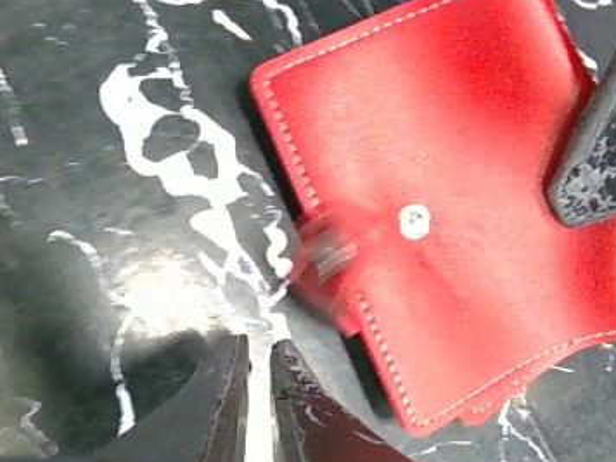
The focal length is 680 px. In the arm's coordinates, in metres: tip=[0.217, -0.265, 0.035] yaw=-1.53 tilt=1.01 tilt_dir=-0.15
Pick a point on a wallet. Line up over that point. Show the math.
Wallet: pixel (423, 121)
Going straight down, the gripper lands at: (227, 353)
Gap right in the image ≈ 0.045 m
Gap up in the image ≈ 0.060 m
Image right, in the arm's axes = (cos(yaw), sin(yaw)) = (cos(-1.53), sin(-1.53)) = (0.041, -0.999)
Image up, in the arm's axes = (-sin(yaw), cos(yaw)) = (0.999, 0.041)
Move = gap right × image right + gap up × image up = 0.045 × (0.041, -0.999) + 0.060 × (0.999, 0.041) = (0.062, -0.042) m
Target = tip + move = (0.217, -0.265) + (0.062, -0.042) = (0.279, -0.307) m
Length of the move = √(0.062² + (-0.042)²) = 0.075 m
Already lined up (within 0.02 m)? 0.075 ≥ 0.02, so no
